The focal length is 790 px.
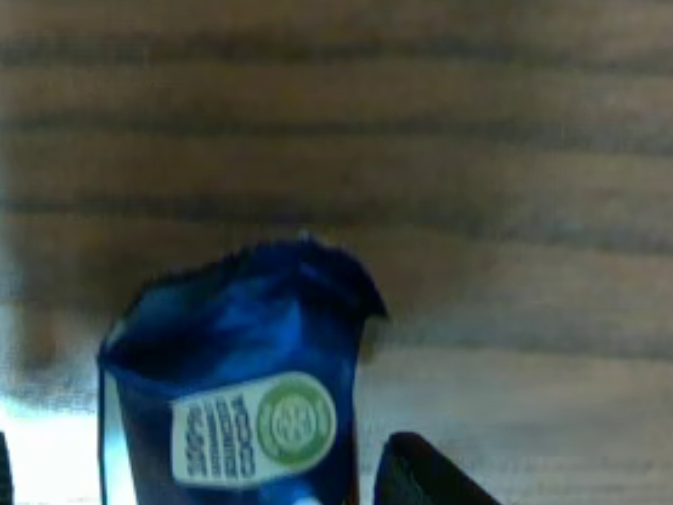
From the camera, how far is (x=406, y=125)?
104 mm

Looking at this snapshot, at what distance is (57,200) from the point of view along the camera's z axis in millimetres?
100

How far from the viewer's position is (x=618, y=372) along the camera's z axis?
0.12 metres

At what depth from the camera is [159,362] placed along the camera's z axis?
0.09 m

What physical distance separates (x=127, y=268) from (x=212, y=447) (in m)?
0.03

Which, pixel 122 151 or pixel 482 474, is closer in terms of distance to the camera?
pixel 122 151

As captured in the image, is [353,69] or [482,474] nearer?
[353,69]

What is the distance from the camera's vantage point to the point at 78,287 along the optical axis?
0.342 ft

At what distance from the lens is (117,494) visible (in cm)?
9.4

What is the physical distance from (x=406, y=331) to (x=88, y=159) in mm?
49

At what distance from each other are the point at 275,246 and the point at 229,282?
0.036 ft

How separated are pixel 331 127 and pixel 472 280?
0.03 metres

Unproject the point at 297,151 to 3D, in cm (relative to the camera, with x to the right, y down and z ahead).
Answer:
(-0.5, -1.3, 10.3)

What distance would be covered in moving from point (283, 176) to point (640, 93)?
4.6 centimetres

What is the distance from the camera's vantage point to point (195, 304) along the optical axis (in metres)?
0.09

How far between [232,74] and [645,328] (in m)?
0.07

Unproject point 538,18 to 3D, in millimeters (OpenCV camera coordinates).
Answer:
(24, -29, 102)

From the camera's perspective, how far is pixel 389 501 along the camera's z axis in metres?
0.09

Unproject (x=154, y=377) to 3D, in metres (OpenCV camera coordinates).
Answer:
(-0.020, 0.014, 0.085)

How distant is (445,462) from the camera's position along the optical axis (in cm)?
8.9
